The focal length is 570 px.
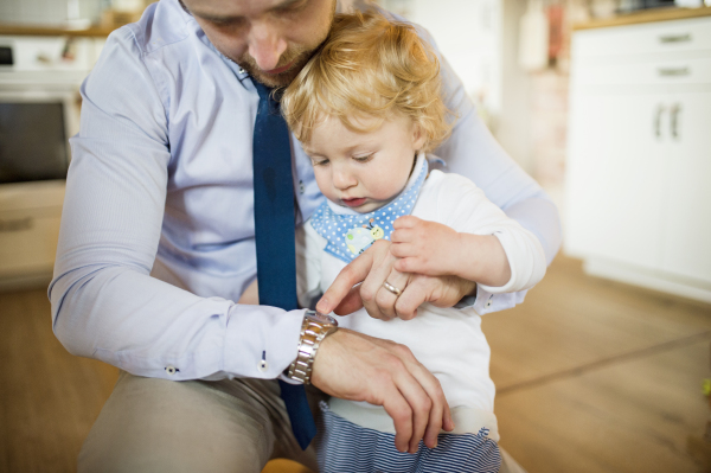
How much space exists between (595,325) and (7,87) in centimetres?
304

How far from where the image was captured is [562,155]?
451 cm

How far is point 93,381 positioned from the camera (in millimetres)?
2002

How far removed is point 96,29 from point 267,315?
288cm

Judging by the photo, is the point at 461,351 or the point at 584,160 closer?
the point at 461,351

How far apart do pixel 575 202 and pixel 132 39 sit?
2.52 metres

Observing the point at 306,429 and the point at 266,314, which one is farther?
the point at 306,429

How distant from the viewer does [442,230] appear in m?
0.80

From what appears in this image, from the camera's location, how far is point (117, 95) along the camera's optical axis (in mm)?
917

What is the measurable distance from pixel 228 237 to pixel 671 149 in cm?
219

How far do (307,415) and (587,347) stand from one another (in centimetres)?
145

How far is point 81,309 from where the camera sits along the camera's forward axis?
32.1 inches

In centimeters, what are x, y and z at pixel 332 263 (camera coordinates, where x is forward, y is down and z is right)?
(104, 5, -4)

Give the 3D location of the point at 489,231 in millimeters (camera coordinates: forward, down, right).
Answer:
(862, -7, 204)

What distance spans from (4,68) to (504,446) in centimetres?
298

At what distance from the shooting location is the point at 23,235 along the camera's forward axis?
9.45 feet

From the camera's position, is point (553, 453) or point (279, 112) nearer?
point (279, 112)

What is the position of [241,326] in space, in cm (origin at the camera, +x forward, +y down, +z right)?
(80, 13, -16)

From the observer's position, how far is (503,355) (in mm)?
2047

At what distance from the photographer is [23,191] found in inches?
112

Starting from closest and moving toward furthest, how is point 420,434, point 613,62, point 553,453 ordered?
1. point 420,434
2. point 553,453
3. point 613,62

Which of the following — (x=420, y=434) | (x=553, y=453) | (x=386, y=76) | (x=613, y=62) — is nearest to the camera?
(x=420, y=434)

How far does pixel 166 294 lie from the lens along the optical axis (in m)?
0.81
